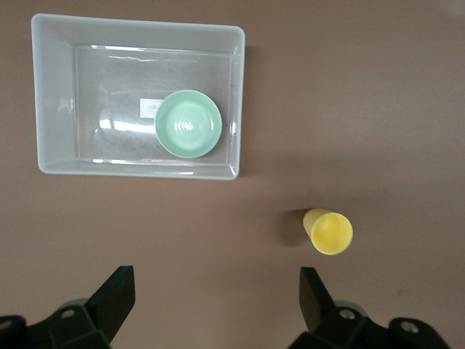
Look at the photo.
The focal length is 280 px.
fingertip distance (the mint-green bowl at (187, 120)): 42.4 centimeters
lateral gap from the gripper to the cup at (330, 232): 19.4 centimeters to the right
the cup at (330, 232) forward distance from tips along the approach axis: 37.5 centimeters
